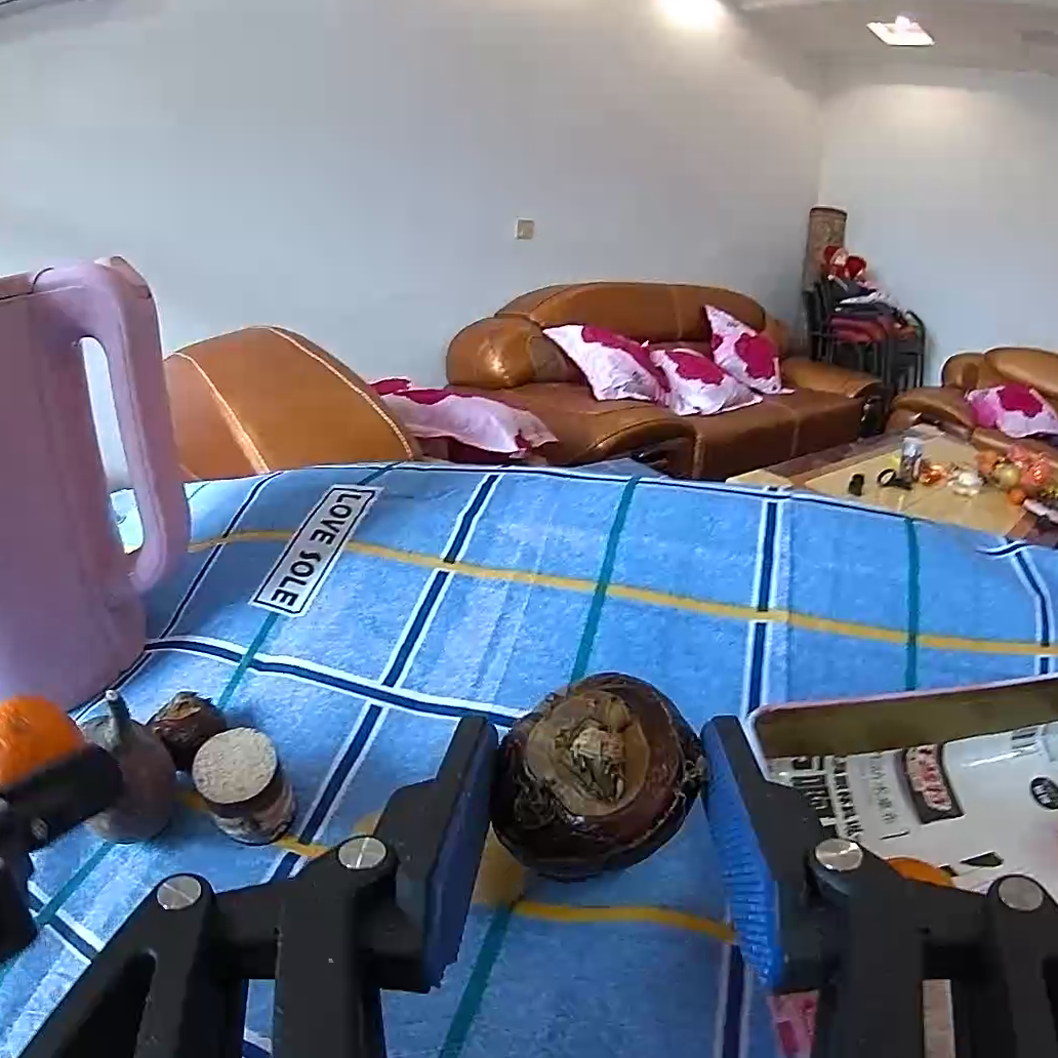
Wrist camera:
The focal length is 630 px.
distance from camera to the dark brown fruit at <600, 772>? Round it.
around 11 cm

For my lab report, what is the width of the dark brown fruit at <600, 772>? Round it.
around 4 cm

